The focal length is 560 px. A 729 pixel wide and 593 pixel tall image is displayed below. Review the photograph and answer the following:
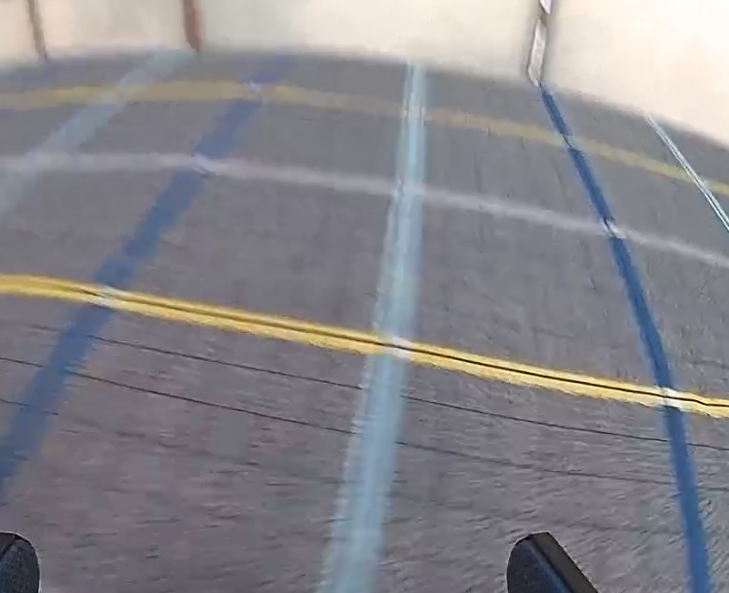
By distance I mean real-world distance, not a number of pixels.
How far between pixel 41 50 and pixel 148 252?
1.07m

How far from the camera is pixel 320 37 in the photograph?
75.0 centimetres

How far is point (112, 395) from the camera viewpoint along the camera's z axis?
0.16m

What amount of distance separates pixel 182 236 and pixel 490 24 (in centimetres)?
64.8

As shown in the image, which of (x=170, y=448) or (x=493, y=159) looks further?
(x=493, y=159)

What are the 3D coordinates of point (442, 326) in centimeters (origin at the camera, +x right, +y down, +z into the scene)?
(2.8, 1.0, 19.9)

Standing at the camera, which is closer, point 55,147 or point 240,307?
point 240,307

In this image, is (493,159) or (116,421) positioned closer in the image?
(116,421)

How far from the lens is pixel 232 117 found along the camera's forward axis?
0.33 m

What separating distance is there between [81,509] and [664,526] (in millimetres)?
171

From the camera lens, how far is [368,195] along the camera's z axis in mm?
264

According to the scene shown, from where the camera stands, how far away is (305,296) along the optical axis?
0.668 ft

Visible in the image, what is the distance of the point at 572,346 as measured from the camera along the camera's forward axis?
0.20 m

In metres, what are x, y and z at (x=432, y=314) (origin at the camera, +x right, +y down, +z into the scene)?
(0.025, 0.006, 0.203)

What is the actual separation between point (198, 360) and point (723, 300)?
24.3cm

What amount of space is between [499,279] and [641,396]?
7.3 cm

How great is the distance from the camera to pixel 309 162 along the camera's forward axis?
0.29m

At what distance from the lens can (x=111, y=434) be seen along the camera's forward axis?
149 mm

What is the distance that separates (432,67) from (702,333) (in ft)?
1.03

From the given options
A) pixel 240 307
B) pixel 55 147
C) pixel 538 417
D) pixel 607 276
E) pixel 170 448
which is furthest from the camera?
pixel 55 147

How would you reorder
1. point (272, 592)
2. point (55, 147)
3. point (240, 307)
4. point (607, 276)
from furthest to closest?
point (55, 147)
point (607, 276)
point (240, 307)
point (272, 592)

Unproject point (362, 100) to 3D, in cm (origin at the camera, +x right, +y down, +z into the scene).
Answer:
(0.2, -13.3, 36.4)

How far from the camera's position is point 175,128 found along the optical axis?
0.31 metres
